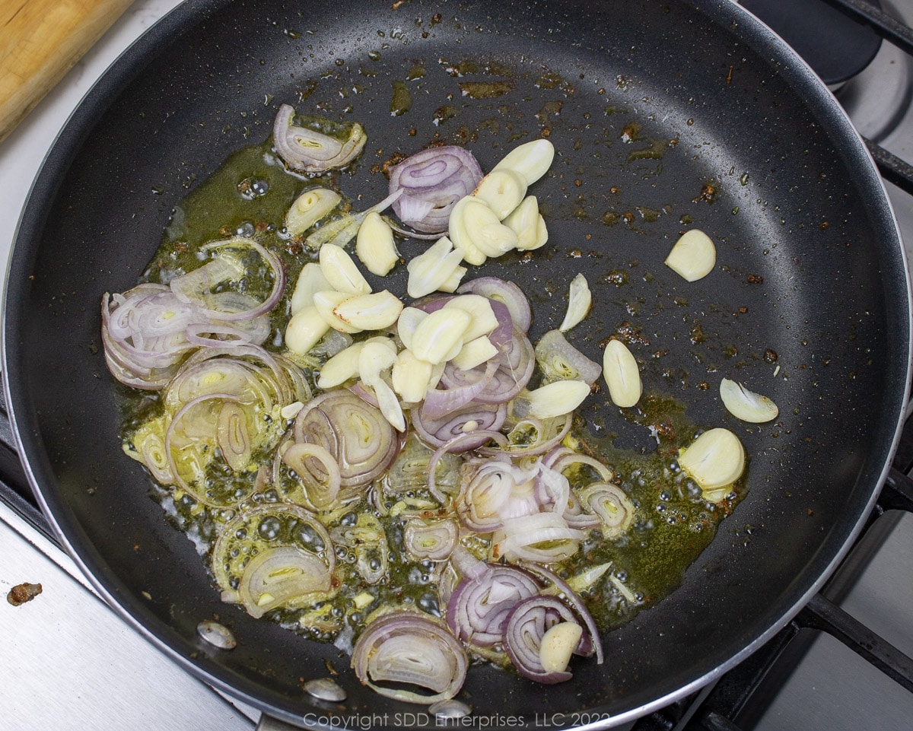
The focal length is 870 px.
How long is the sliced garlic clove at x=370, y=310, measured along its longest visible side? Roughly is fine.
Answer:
~1 in
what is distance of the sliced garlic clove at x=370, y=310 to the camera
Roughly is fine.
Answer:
~11 in
